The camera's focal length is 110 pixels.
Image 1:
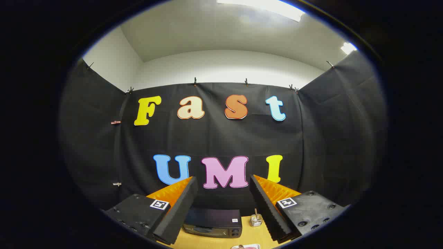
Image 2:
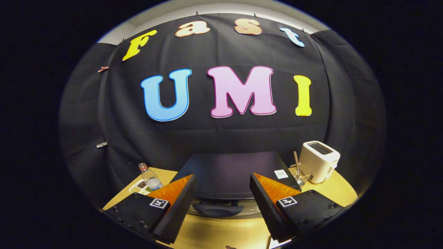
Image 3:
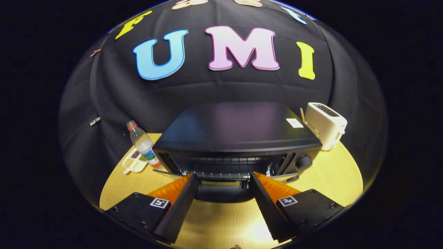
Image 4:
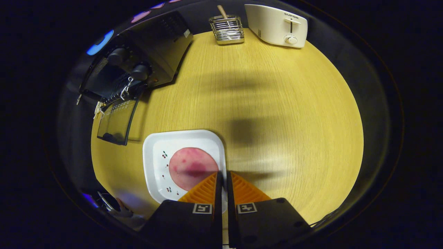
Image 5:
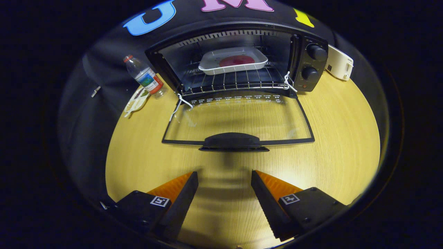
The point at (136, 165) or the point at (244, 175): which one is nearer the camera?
Looking at the point at (136, 165) and the point at (244, 175), what sits nearer the lens is the point at (244, 175).

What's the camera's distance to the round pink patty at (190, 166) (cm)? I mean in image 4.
The round pink patty at (190, 166) has a depth from the camera of 16.0 centimetres.

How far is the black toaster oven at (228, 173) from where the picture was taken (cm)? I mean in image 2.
From where the picture was taken, the black toaster oven at (228, 173) is about 31.7 centimetres away.

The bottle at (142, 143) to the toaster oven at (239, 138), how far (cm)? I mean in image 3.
The direct distance between the bottle at (142, 143) and the toaster oven at (239, 138) works out to 29.6 centimetres.

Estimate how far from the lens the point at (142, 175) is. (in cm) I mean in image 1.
Measured from the camera, the point at (142, 175) is 67.1 centimetres away.

